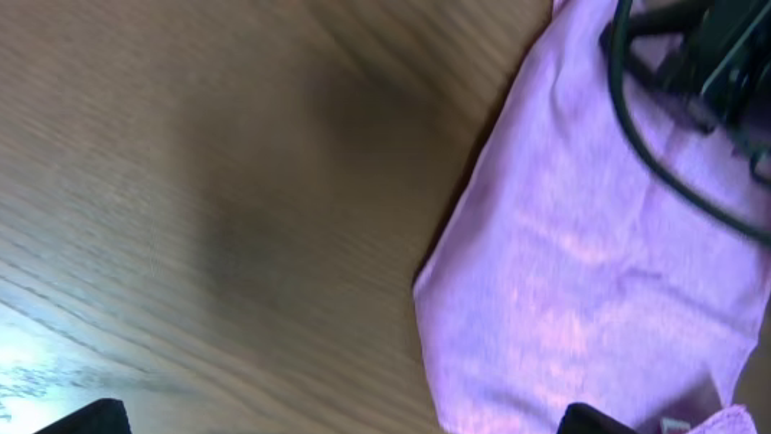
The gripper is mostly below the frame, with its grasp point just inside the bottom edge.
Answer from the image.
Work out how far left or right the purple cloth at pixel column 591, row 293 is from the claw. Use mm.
About 163mm right, I think.
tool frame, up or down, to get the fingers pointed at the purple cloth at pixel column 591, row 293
Move the gripper down.
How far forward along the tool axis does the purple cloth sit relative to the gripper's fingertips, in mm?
Looks like 188mm.
